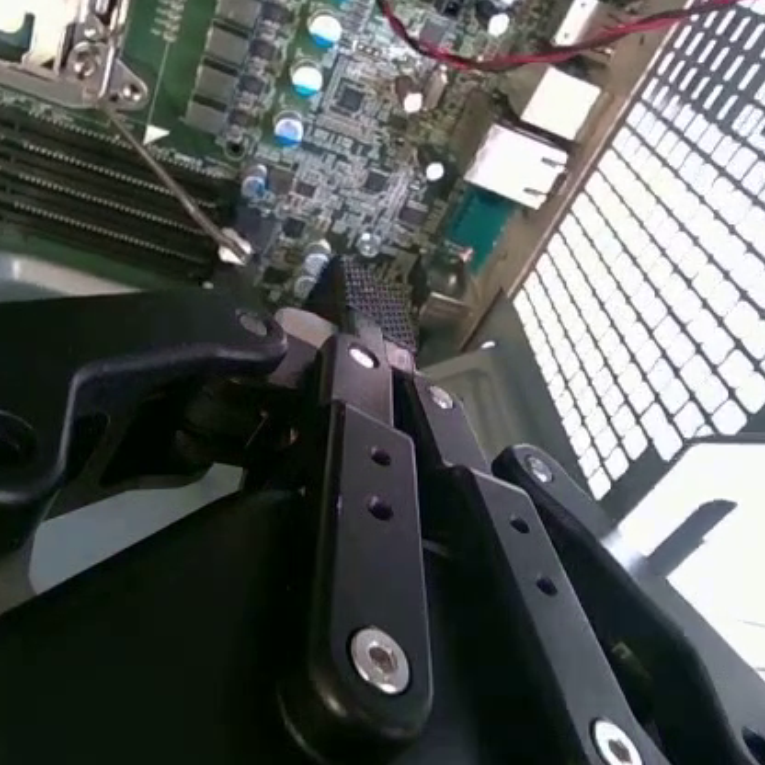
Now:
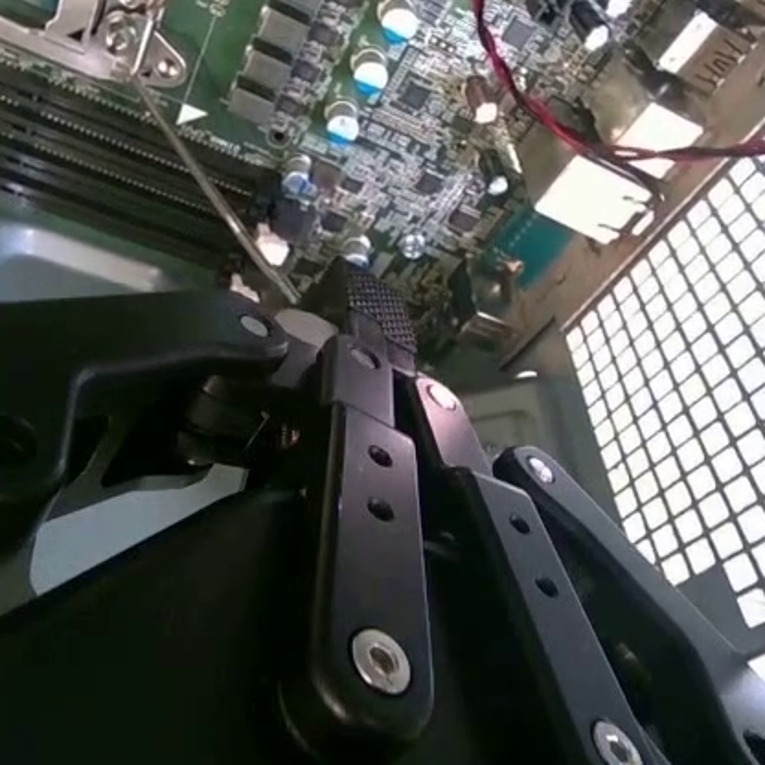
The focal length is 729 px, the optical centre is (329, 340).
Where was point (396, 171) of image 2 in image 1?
[344, 173]
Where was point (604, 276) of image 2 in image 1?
[538, 238]
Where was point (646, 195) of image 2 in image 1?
[563, 157]
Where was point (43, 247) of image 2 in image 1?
[28, 271]
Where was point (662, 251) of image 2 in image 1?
[585, 204]
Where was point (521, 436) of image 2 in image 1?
[479, 395]
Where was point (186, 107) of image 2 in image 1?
[150, 128]
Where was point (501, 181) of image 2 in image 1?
[436, 166]
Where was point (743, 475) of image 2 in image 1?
[661, 361]
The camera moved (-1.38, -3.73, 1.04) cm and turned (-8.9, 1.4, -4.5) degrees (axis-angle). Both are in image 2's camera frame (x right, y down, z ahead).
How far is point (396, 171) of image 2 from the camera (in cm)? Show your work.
In image 1: (344, 173)
Lens distortion: small
Corrected for the turn = (344, 173) rotated by (8.9, -1.4, 4.5) degrees = (345, 50)
Disparity in y = 50 − 171 = -121 px
Pixels from centre = 50 − 340 = -290 px
Depth = (focal length × move down − pixels from centre × move ahead) ÷ disparity = (729 × (-3.73) − (-290) × 1.04) ÷ (-121) = (-2719.17 − (-301.6)) ÷ (-121) = -2417.57 ÷ (-121) = 20.0 cm
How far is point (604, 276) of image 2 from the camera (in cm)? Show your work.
In image 1: (538, 238)
Lens distortion: small
Corrected for the turn = (538, 238) rotated by (8.9, -1.4, 4.5) degrees = (537, 137)
Disparity in y = 137 − 276 = -139 px
Pixels from centre = 137 − 340 = -203 px
Depth = (focal length × move down − pixels from centre × move ahead) ÷ disparity = (729 × (-3.73) − (-203) × 1.04) ÷ (-139) = (-2719.17 − (-211.12)) ÷ (-139) = -2508.05 ÷ (-139) = 18.0 cm
